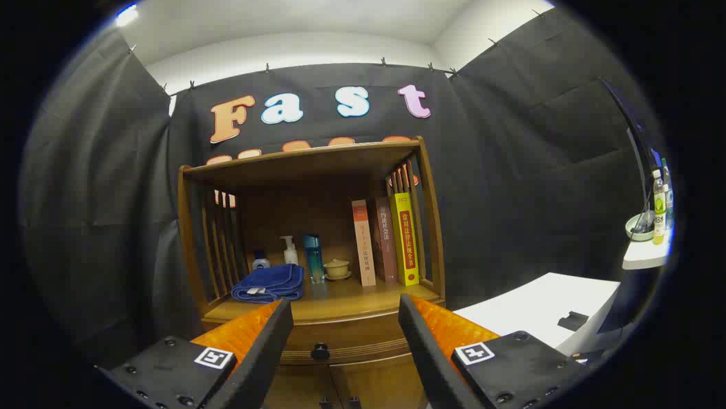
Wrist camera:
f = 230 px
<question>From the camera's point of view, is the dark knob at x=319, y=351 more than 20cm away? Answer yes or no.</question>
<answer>Yes.</answer>
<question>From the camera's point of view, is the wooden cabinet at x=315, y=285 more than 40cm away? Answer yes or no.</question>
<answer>Yes.</answer>
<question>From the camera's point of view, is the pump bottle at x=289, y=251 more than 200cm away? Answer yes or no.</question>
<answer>No.</answer>
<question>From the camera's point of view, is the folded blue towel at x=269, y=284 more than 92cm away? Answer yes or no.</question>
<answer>No.</answer>
